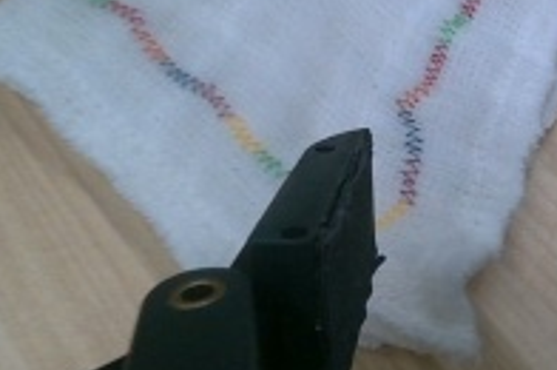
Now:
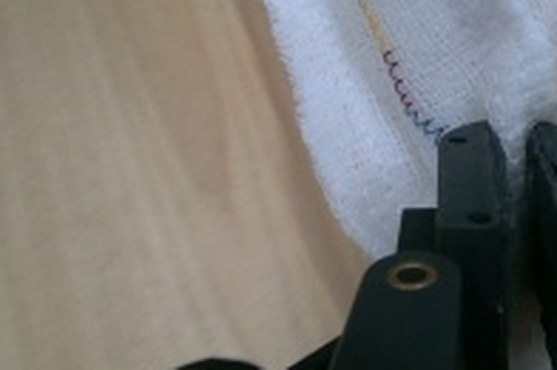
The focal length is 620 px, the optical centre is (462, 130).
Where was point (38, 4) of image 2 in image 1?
out of view
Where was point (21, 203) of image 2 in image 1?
out of view
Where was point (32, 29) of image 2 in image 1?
out of view
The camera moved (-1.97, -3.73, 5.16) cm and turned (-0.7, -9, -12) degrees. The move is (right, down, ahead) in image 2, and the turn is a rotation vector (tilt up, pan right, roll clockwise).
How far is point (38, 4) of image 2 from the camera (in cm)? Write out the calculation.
Match in image 1: out of view, so can't triangulate
Depth: about 13.7 cm
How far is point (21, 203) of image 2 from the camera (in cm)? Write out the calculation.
Match in image 1: out of view, so can't triangulate
Depth: about 11.6 cm
